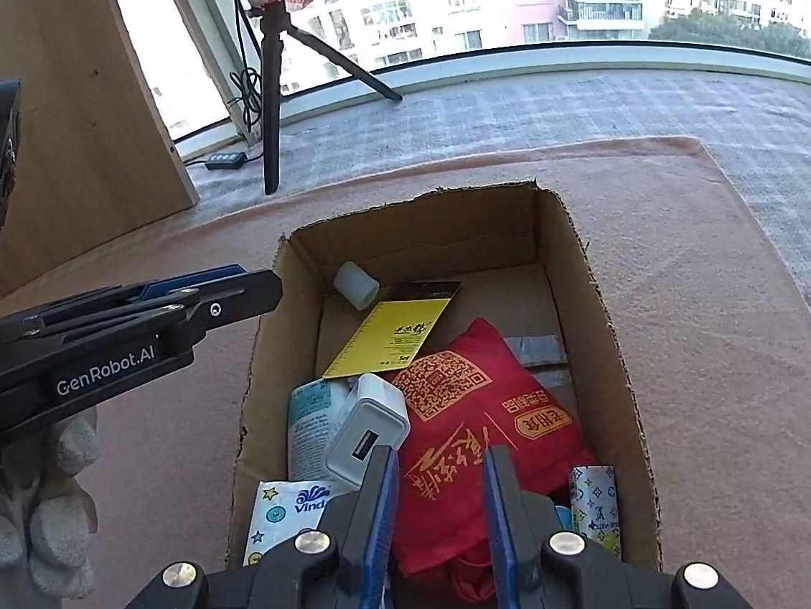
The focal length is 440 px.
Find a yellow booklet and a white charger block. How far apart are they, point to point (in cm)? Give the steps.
Yellow booklet: at (390, 337), depth ≈ 24.2 cm
White charger block: at (378, 415), depth ≈ 15.9 cm
Gap in the image plane ≈ 3.0 cm
Depth gap = 24.2 - 15.9 = 8.3 cm
Straight-line distance = √(gap in the image plane² + depth gap²) = √(3.0² + 8.3²) = 8.8 cm
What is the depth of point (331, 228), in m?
0.265
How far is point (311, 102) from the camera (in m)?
0.492
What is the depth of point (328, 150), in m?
0.440
